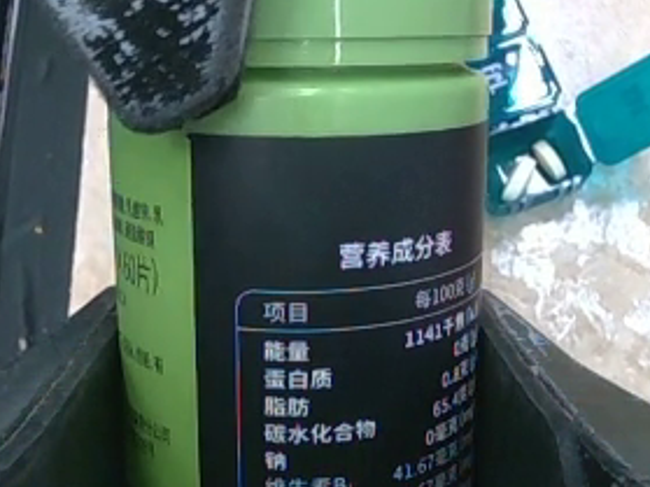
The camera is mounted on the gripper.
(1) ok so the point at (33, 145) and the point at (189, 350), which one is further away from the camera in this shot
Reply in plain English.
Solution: The point at (33, 145) is the farther one.
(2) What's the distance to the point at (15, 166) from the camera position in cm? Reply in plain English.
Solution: It's roughly 36.2 cm from the lens.
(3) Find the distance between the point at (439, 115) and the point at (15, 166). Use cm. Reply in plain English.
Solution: The distance is about 29.4 cm.
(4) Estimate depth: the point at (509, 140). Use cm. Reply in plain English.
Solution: The camera is 32.9 cm from the point at (509, 140).
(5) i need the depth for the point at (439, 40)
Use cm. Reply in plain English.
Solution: 10.1 cm, roughly.
